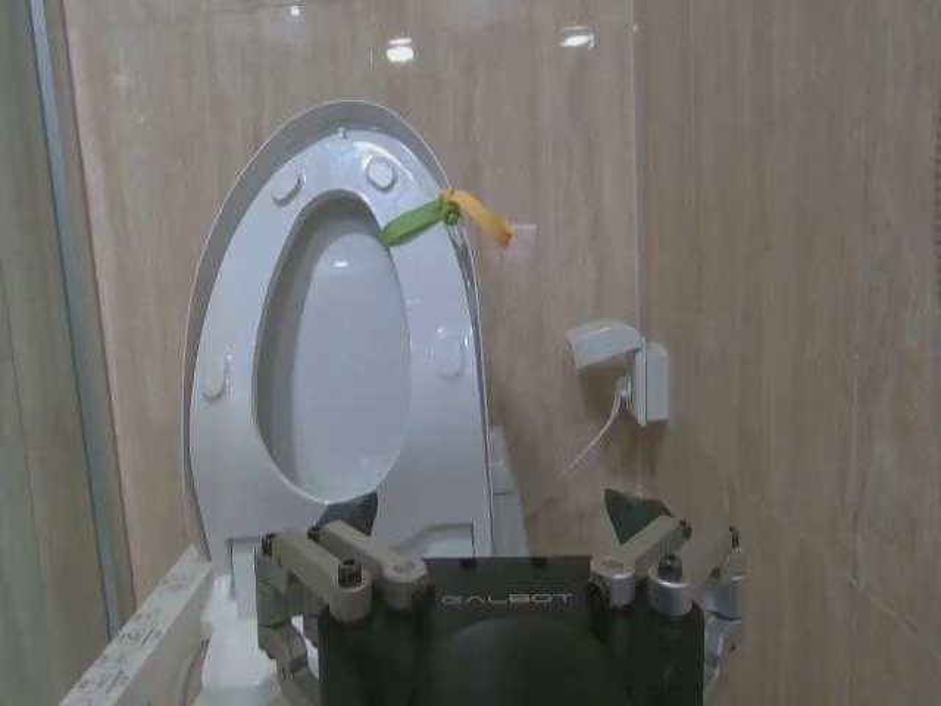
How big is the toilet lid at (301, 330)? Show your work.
Physical size ≈ 37.0 cm
Opposite edges: (187, 336), (477, 322)
Apparent size = √((477 − 187)² + (336 − 322)²) = 290 px
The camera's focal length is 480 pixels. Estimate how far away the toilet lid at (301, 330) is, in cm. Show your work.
Depth = focal length × physical size / apparent size = 480 × 37.0 / 290 = 61.2 cm
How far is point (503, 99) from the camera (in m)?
0.886
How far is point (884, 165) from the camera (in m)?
0.345
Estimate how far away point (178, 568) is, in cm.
67.4
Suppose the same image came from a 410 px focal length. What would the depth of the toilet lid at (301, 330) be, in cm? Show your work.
Depth = focal length × physical size / apparent size = 410 × 37.0 / 290 = 52.3 cm
